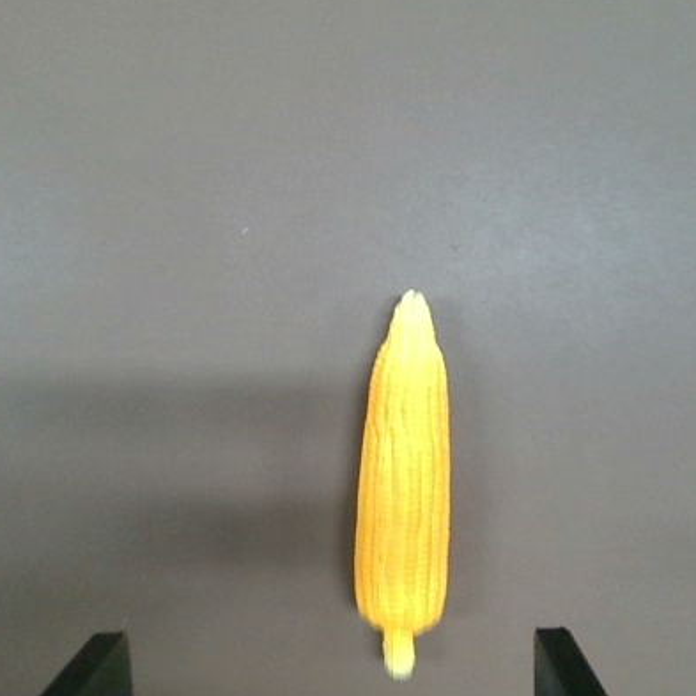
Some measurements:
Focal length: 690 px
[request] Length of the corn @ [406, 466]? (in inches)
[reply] Approximately 8 inches.
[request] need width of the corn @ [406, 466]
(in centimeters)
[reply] 5 centimeters
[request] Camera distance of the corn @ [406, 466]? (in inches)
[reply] 13 inches from the camera.
